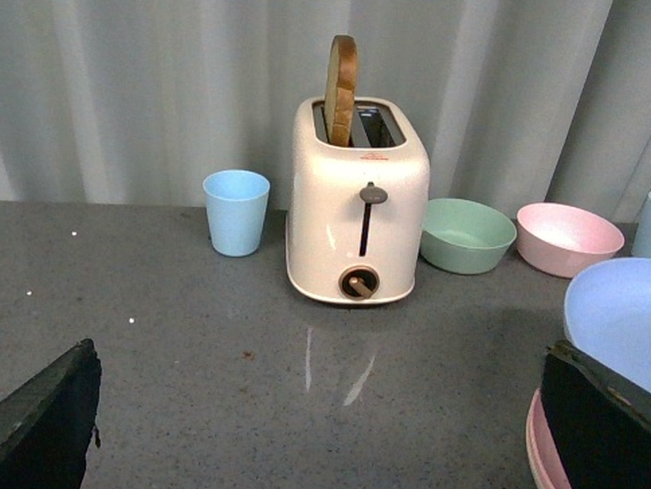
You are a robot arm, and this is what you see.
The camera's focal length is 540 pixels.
What's the along-axis gap between the gripper tips and the light blue plate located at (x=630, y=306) (centimeters)? Answer: 24.3
Sideways move to line up with the light blue plate, please. (in centimeters) Use signs: + is right. Answer: 26.0
